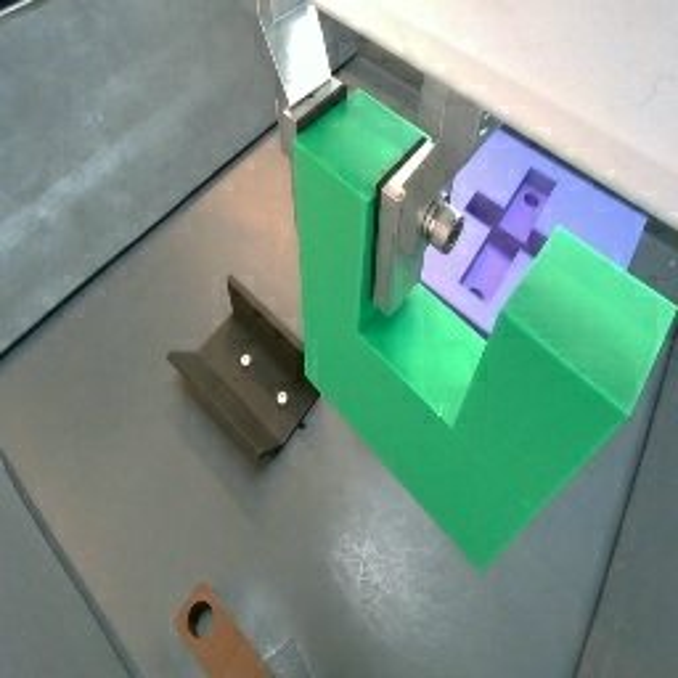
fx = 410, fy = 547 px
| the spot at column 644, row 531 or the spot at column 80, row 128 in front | The spot at column 644, row 531. |
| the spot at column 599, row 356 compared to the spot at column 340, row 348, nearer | The spot at column 599, row 356. |
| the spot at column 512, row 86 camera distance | 68mm. |
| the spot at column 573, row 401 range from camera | 93mm. |
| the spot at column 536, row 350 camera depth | 94mm. |
